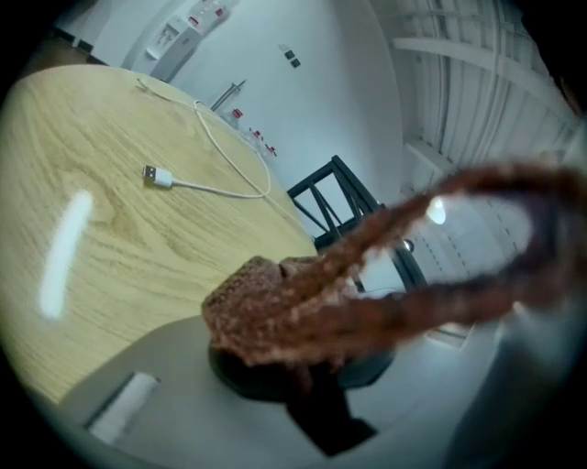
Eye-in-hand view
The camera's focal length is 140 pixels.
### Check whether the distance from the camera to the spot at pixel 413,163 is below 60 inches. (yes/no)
No

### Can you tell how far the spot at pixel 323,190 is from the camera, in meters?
~2.317 meters

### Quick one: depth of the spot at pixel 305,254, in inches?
~11.4 inches

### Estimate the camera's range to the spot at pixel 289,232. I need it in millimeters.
~275 millimeters

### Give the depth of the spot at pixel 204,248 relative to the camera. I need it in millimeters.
~106 millimeters

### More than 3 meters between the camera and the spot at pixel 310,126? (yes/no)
No

